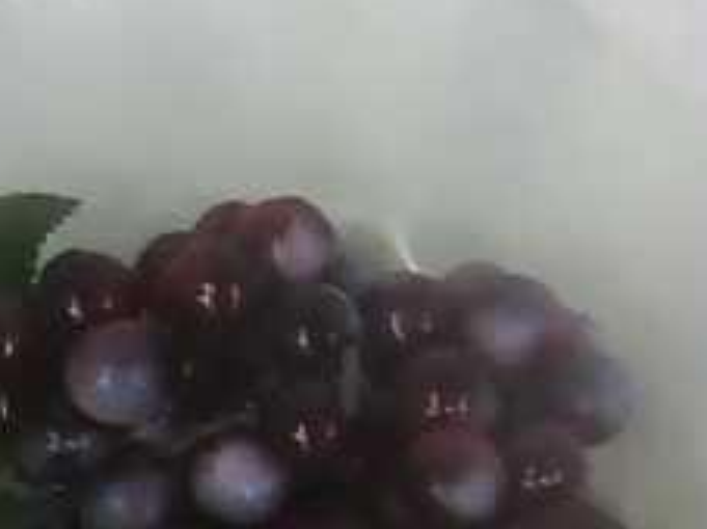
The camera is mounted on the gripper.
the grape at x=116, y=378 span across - 1.7 centimeters
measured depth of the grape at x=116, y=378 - 25.7 centimeters
